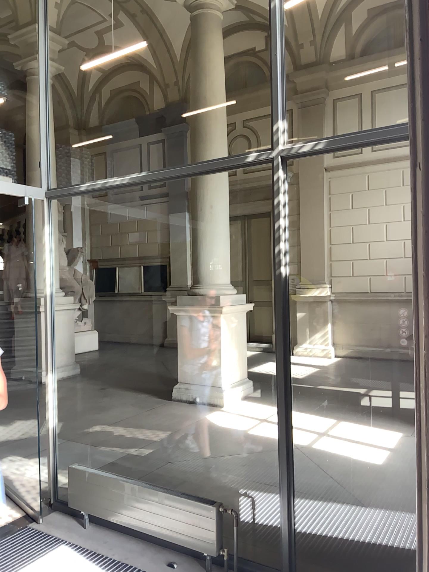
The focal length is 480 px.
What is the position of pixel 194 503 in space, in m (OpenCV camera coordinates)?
(-0.12, 1.26, 2.79)

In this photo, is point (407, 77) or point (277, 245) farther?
point (277, 245)

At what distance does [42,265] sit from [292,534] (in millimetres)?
2489

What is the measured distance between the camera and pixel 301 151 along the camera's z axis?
252 cm

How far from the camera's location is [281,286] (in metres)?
2.51

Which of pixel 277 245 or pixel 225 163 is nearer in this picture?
pixel 277 245

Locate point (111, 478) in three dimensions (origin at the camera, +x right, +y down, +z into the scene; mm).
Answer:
(-662, 1239, 3094)

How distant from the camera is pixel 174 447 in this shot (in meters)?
4.73

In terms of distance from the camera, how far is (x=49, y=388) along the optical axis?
11.7 ft

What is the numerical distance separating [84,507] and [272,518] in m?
1.29

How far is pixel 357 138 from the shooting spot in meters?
2.35

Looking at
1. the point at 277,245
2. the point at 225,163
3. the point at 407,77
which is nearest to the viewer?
the point at 407,77

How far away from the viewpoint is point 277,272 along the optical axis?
8.19 feet

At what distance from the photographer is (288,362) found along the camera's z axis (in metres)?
2.55

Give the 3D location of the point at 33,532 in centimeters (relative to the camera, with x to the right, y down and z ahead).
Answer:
(-120, 164, 320)

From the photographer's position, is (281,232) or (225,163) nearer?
(281,232)

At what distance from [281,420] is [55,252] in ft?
7.00

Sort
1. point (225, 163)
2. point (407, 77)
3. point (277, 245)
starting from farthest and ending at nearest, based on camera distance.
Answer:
point (225, 163)
point (277, 245)
point (407, 77)

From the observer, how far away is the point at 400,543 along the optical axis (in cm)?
297

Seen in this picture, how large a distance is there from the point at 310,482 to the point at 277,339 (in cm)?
184

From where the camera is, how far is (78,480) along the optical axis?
3278 millimetres

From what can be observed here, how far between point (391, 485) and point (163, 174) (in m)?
2.89

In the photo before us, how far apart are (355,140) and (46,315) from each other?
246 centimetres
